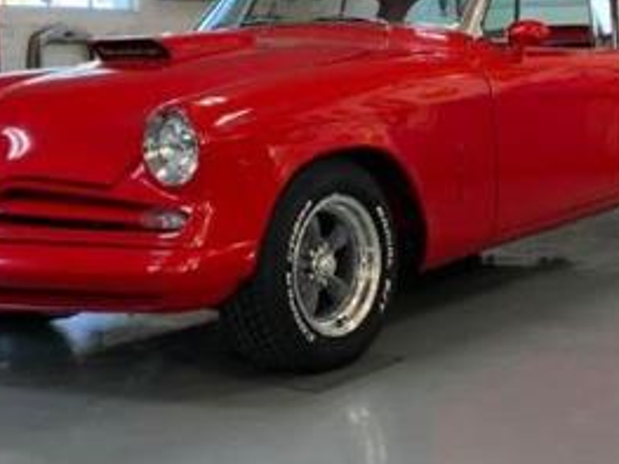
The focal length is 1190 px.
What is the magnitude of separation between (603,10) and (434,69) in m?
1.55

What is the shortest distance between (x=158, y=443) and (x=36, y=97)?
1.08 meters

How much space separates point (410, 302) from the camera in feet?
15.4

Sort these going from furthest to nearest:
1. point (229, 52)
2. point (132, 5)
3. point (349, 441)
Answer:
point (132, 5) > point (229, 52) > point (349, 441)

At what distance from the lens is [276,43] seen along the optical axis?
4.17m

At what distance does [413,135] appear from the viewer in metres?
3.73

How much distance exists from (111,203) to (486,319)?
66.7 inches

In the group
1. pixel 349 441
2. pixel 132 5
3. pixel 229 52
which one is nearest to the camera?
pixel 349 441

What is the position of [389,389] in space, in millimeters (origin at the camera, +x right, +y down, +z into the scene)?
(234, 456, 3501)

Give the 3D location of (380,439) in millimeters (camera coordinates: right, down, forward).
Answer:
(181, 524, 3068)

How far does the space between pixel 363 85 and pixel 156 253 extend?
2.93 feet

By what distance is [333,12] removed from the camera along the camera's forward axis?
4.40 metres

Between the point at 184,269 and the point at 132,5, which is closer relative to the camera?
the point at 184,269

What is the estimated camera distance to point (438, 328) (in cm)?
425

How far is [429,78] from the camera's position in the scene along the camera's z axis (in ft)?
12.6

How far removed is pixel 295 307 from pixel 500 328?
42.1 inches

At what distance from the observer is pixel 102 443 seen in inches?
122

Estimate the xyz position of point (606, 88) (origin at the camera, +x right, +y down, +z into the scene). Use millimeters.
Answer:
(1200, -581, 4747)

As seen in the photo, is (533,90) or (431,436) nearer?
(431,436)

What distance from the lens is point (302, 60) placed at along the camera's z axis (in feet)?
12.4

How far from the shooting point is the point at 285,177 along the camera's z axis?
10.9ft

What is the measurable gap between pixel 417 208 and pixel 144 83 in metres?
0.98

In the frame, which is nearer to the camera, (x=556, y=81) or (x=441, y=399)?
(x=441, y=399)
